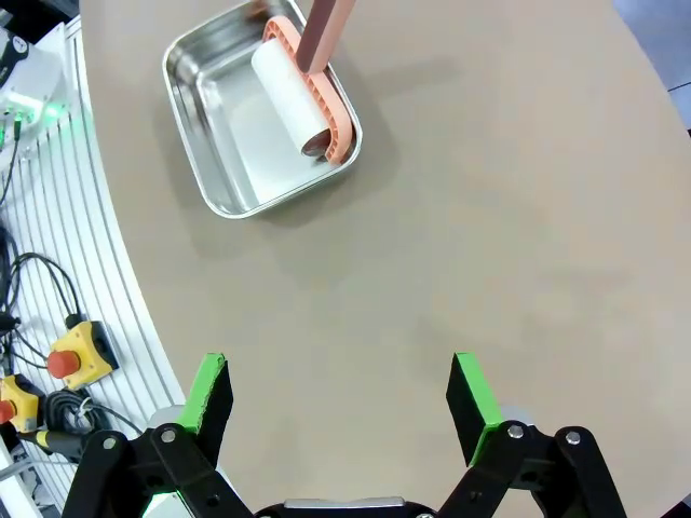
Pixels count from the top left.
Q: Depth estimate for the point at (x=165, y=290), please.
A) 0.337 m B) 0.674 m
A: A
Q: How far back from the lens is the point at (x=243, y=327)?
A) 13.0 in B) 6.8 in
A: A
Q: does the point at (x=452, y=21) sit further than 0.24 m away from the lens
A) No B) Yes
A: B
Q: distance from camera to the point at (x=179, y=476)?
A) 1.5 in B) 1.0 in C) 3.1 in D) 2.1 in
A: C
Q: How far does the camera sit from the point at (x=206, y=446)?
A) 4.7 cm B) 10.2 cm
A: B
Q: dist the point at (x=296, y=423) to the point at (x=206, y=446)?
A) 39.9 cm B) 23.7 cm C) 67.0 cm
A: B
